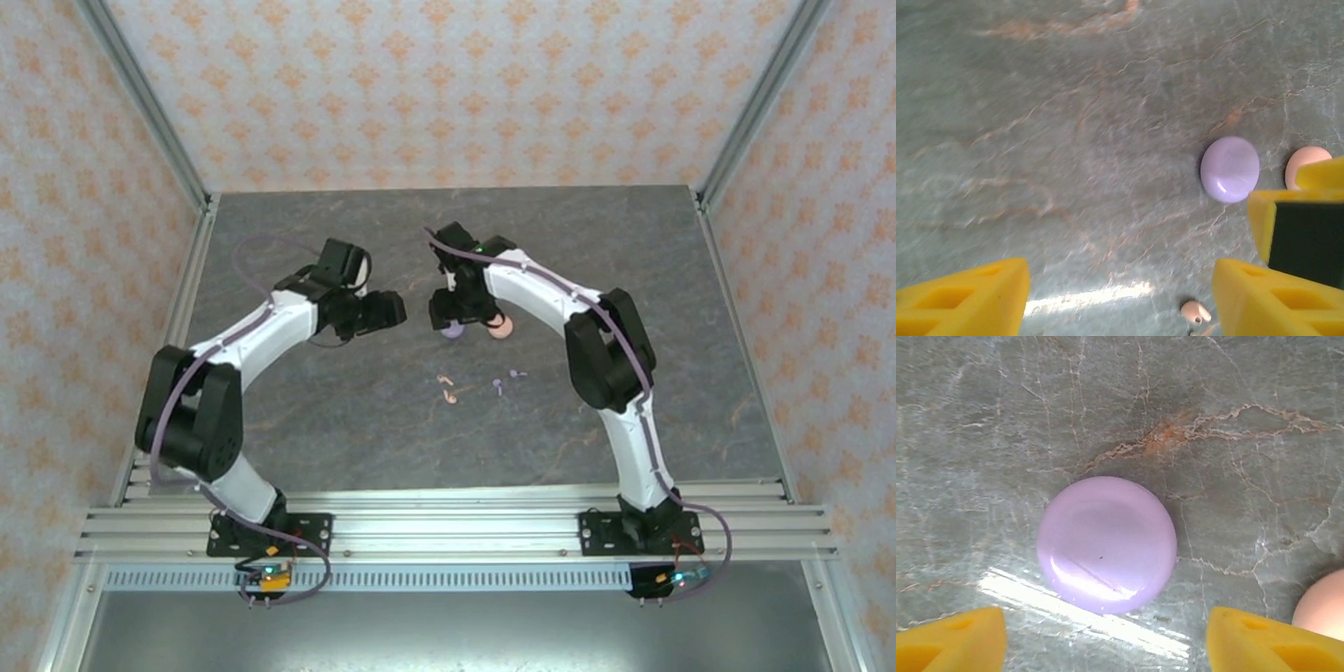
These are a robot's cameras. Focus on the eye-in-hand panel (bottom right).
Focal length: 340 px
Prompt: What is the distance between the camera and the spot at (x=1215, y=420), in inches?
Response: 4.6 in.

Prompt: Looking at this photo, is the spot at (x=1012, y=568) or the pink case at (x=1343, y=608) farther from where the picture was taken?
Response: The spot at (x=1012, y=568).

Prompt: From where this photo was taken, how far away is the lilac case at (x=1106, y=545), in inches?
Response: 4.4 in.

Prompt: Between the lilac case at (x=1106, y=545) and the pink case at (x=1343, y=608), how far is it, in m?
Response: 0.077 m.

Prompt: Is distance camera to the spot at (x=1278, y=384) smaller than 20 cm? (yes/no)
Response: Yes.

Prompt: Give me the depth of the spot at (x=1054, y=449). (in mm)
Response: 127 mm.

